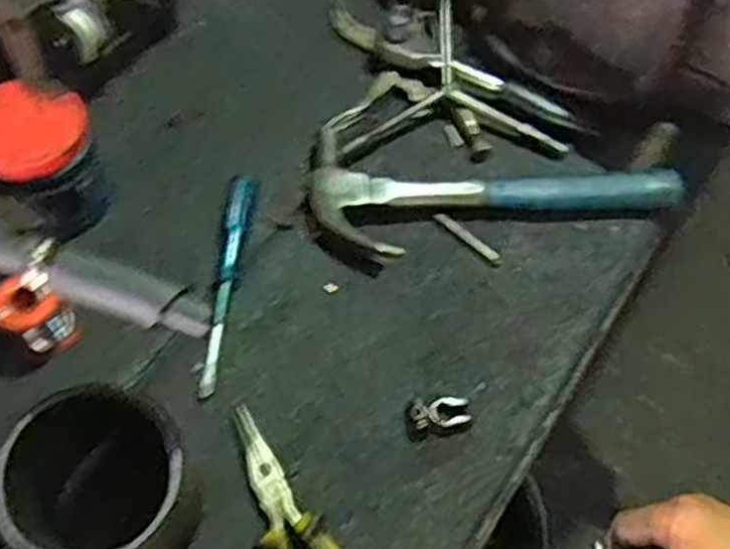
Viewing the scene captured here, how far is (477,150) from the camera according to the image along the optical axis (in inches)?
27.92

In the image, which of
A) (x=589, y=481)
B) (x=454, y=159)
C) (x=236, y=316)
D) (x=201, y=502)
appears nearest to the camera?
(x=201, y=502)

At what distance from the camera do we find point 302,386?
62.0 cm

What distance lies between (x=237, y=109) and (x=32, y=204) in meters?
0.222

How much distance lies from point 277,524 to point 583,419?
932mm

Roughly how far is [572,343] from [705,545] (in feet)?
0.720

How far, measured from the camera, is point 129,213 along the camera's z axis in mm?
690

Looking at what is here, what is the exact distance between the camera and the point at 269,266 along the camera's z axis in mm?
659

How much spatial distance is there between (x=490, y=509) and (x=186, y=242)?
13.59 inches

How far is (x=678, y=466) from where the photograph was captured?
1356mm

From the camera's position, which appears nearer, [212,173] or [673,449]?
[212,173]

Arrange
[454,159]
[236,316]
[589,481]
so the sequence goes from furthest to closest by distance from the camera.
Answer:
[589,481], [454,159], [236,316]

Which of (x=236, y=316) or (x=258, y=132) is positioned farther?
(x=258, y=132)

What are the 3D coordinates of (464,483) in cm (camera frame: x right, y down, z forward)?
(7.7, 16.2, 58.9)

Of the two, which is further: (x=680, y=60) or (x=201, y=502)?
(x=680, y=60)

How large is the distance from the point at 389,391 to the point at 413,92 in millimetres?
294

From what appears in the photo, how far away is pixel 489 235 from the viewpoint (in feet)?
2.203

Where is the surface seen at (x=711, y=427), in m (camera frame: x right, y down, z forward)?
(0.617, 0.272, 1.358)

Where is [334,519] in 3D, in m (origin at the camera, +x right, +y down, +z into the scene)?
(-0.023, 0.186, 0.578)

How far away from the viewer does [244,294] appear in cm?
64.6

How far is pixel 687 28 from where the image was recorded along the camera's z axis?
25.78 inches

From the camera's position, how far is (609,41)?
27.80 inches

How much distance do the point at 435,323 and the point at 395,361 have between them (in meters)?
0.048
